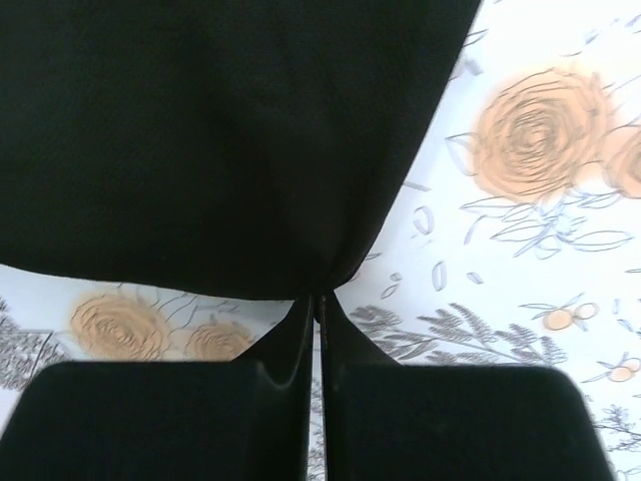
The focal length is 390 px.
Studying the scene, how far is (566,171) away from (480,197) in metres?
0.028

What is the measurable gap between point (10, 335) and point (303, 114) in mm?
153

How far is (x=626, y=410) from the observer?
7.19 inches

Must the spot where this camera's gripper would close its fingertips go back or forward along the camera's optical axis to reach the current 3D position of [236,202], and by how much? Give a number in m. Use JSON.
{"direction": "back", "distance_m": 0.019}

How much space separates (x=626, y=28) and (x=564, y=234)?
2.53 inches

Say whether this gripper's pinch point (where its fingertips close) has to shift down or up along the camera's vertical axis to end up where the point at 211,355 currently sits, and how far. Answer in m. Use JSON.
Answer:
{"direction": "down", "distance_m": 0.028}

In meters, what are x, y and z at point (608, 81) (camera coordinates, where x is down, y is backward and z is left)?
(-0.048, -0.115, -0.085)

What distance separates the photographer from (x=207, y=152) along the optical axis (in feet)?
0.399

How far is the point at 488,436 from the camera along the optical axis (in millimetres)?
30

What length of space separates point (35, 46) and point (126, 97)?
2.5 centimetres

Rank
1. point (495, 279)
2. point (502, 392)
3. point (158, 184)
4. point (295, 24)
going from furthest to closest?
point (495, 279) → point (158, 184) → point (295, 24) → point (502, 392)

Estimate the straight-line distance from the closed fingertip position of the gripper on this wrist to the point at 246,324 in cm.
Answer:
3.3

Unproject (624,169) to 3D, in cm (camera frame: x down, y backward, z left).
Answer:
(-2.5, -12.7, -9.9)

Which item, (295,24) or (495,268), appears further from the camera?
(495,268)

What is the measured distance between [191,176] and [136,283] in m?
0.051

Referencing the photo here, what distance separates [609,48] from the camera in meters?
0.110

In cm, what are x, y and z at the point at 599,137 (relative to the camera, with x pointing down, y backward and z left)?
(-3.4, -12.2, -8.8)

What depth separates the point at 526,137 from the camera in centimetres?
12.3

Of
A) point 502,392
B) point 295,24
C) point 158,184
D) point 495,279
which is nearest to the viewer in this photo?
point 502,392

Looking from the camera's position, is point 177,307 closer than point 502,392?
No

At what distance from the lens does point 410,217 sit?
13.6 cm

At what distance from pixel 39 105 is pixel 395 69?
4.09 inches

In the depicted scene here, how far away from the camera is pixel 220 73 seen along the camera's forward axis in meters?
0.110

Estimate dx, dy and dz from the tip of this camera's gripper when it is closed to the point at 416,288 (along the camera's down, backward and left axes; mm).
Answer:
(-3, -1, -38)

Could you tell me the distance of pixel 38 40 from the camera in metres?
0.105

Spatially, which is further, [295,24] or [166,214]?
[166,214]

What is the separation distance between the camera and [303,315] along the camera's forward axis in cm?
11.3
